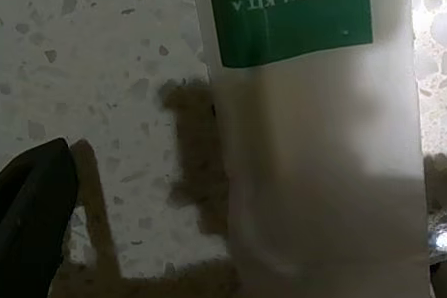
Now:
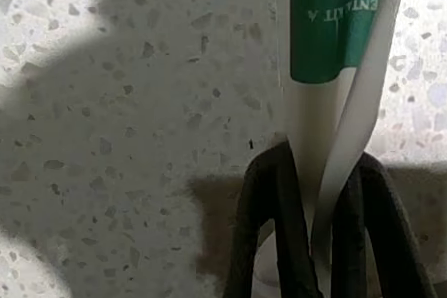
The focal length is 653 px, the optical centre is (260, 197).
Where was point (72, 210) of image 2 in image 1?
hidden
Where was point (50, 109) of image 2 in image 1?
out of view
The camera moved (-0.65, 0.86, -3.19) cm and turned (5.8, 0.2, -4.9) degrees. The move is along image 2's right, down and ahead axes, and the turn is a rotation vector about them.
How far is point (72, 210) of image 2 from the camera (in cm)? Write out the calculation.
In image 1: hidden, so can't triangulate
Depth by eye ≈ 17.2 cm
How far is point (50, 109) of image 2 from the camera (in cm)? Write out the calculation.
In image 1: out of view, so can't triangulate
Depth by eye ≈ 16.3 cm
